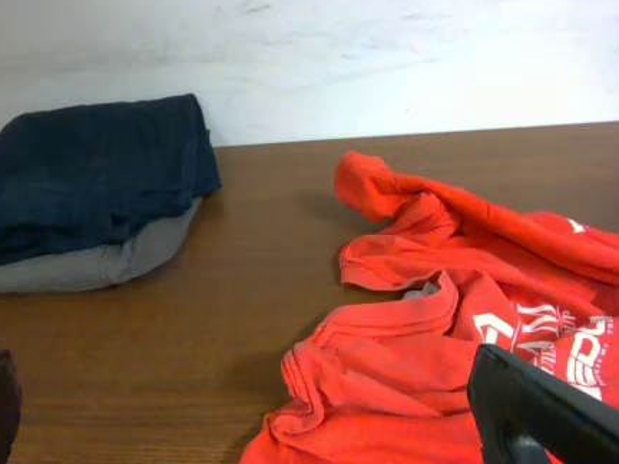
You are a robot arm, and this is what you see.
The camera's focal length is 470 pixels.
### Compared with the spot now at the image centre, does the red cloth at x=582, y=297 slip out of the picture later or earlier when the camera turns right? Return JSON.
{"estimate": "later"}

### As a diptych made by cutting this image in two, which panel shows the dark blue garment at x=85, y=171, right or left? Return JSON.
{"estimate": "left"}

